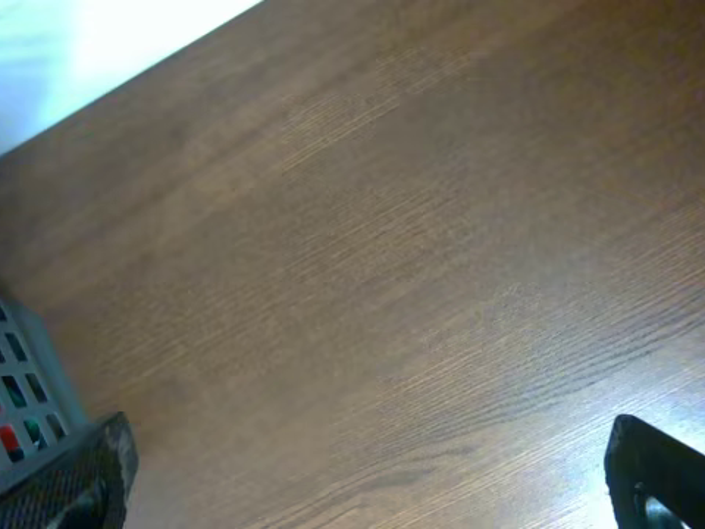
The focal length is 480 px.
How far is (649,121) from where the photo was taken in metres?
0.372

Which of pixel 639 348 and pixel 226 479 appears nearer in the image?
pixel 639 348

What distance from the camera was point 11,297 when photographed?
435 mm

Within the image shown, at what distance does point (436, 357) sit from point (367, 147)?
183 mm

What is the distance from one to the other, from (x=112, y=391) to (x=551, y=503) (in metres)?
0.371

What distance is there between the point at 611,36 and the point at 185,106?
369 millimetres

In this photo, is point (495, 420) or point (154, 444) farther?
point (154, 444)

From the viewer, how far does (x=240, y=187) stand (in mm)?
415

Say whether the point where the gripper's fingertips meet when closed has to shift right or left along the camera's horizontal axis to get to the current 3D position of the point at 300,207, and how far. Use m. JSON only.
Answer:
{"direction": "left", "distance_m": 0.047}

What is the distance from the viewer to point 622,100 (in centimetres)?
37.7

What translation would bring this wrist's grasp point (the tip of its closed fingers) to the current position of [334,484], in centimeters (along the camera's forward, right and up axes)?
(28.8, -1.8, -14.2)

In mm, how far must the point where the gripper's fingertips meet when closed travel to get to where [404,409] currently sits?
299

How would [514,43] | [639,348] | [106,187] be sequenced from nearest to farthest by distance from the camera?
1. [639,348]
2. [514,43]
3. [106,187]

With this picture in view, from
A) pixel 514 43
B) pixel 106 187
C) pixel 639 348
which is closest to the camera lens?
pixel 639 348

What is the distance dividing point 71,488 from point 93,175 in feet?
1.375

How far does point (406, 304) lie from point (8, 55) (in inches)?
13.73

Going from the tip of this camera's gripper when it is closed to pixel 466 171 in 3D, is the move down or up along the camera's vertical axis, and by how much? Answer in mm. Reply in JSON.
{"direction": "up", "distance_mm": 111}

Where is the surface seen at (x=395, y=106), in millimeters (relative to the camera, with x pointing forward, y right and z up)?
(402, 37, 134)

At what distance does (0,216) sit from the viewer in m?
0.443

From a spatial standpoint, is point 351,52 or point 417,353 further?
point 351,52

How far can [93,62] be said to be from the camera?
39.7 cm

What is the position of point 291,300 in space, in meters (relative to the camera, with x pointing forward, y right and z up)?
(0.400, -0.050, -0.030)

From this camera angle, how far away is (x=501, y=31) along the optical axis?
395 mm

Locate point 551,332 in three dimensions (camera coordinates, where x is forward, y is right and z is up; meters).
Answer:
(0.369, 0.157, -0.054)

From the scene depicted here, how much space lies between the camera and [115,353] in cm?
41.8

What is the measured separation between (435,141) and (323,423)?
249 mm

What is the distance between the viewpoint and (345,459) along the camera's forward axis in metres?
0.384
